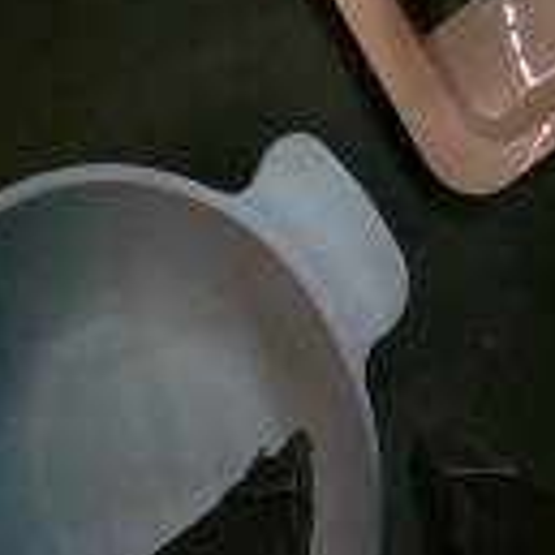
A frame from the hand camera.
### How far does the camera sit from the point at column 273, row 96, in cm?
19.0 cm.

### What's the length of the vector from the point at column 505, row 260 to the point at column 415, row 415, in cm?
4.2 cm.

### Find the distance between the point at column 333, row 40 and the camera. (Unit: cm)
19.0 cm.

### What's the camera depth reading for the point at column 505, row 260, in cm?
19.1 cm.

### How far is it from the point at column 333, row 40 over to the point at column 273, row 96, in cm?
2.0 cm.

### Tell me the distance between the camera and the point at column 415, row 415. (Unit: cm)
19.3 cm.

### The point at column 114, row 36 — depth, in cm?
19.1 cm.

### How far does the camera sit from the point at column 475, row 277, in cm?
19.2 cm.

